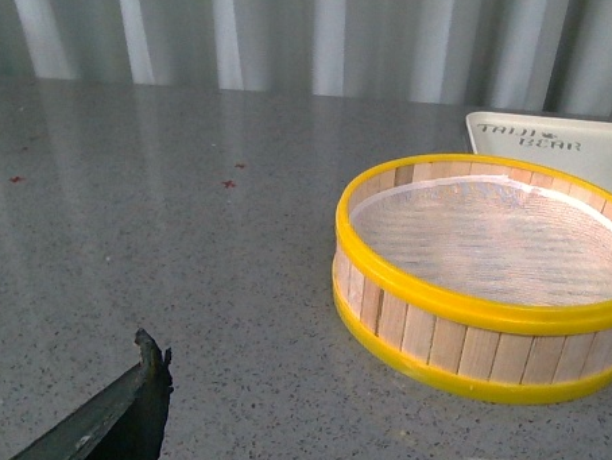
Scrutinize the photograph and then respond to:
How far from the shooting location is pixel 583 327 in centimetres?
27.2

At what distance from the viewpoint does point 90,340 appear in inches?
13.52

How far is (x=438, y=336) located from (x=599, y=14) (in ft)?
2.127

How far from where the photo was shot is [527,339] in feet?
0.903

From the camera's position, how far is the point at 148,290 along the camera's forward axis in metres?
0.390

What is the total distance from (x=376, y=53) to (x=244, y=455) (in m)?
0.669

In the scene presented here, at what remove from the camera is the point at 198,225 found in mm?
473

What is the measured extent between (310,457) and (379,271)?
10.7 centimetres

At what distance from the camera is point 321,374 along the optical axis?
318mm

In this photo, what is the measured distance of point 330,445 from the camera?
10.76 inches

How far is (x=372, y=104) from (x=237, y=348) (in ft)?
1.806

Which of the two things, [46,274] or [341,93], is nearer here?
[46,274]

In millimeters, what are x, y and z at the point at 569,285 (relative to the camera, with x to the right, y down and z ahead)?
(180, 37, 354)

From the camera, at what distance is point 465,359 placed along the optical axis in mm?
292

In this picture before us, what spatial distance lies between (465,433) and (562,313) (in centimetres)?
8.2

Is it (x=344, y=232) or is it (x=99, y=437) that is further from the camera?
(x=344, y=232)

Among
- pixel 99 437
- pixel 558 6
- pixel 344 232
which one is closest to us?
pixel 99 437

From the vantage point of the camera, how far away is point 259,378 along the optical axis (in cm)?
31.5

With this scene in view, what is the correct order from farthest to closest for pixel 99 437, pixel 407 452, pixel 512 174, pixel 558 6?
pixel 558 6 → pixel 512 174 → pixel 407 452 → pixel 99 437

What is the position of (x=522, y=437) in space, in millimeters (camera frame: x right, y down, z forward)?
(116, 112, 276)

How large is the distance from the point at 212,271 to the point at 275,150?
254mm

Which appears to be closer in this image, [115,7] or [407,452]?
[407,452]

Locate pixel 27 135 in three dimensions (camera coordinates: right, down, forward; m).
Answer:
(-0.327, -0.110, 0.659)
